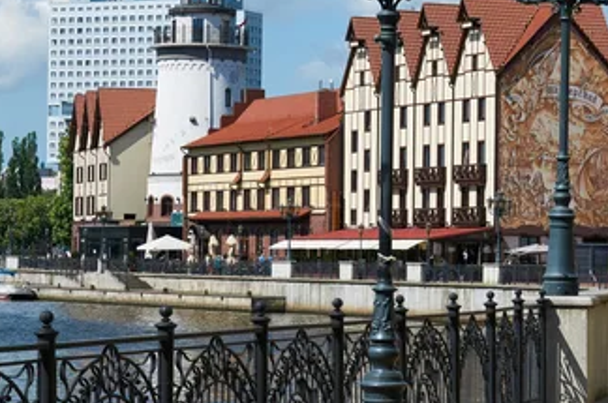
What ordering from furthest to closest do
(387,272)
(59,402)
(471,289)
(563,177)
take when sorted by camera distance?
(471,289) → (563,177) → (387,272) → (59,402)

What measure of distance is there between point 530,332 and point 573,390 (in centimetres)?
107

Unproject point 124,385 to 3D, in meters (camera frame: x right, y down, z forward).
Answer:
(-1.14, 1.17, 10.64)

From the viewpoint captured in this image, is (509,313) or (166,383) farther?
(509,313)

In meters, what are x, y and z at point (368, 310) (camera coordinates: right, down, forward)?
(2.93, 4.93, 75.21)

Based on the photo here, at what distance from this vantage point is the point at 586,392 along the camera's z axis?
1829cm

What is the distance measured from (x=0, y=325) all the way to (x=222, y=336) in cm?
6386

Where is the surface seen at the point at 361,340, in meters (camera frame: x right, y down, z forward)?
(0.48, 1.17, 14.03)

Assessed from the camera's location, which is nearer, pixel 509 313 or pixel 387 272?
pixel 387 272

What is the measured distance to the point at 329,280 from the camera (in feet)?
257

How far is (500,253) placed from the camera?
7331 cm

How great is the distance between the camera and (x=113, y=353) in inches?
416

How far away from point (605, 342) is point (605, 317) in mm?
350

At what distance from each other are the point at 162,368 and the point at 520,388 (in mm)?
7092

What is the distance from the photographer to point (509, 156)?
261 feet

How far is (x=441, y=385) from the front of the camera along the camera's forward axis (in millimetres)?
15339

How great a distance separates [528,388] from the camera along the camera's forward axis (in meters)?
17.8

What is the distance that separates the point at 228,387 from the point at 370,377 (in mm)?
1034

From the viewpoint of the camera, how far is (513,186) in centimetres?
7938

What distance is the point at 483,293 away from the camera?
67676 millimetres

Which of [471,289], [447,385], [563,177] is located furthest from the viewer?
[471,289]

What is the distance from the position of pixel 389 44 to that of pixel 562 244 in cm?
804

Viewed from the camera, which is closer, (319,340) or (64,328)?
(319,340)
